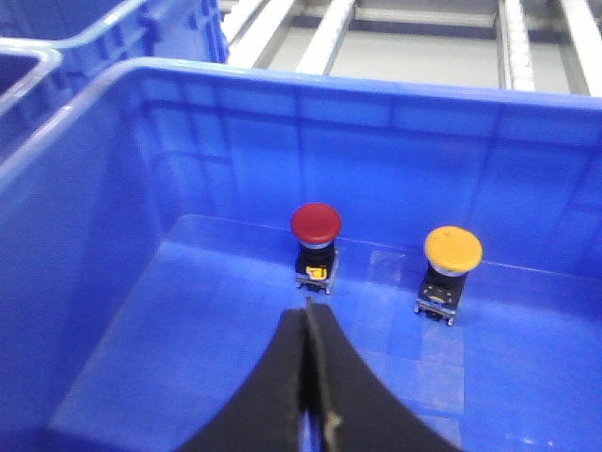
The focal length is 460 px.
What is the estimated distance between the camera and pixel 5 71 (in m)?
0.35

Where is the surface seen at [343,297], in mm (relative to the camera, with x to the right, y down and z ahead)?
(30, 62, 353)

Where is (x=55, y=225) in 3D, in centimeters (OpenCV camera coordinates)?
(-15.0, 0.6, 27.9)

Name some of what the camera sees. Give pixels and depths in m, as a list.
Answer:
- red button (315,225): 0.317 m
- yellow button (451,249): 0.296 m

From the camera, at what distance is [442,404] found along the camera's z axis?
0.29 metres

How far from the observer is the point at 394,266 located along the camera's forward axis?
0.37m

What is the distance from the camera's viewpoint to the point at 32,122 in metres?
0.32

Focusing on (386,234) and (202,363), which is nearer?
(202,363)

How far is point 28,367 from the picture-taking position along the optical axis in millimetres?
273

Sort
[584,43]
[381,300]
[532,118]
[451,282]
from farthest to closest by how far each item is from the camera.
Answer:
[584,43] > [381,300] > [451,282] > [532,118]

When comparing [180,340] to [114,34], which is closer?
[180,340]

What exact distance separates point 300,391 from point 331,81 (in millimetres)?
242

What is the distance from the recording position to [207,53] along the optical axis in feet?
1.87

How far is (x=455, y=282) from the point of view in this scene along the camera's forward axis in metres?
0.31

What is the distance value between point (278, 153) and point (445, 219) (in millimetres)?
134

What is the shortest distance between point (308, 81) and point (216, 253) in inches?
6.71

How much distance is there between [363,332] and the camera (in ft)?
1.09

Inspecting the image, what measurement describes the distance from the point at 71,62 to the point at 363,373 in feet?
1.16
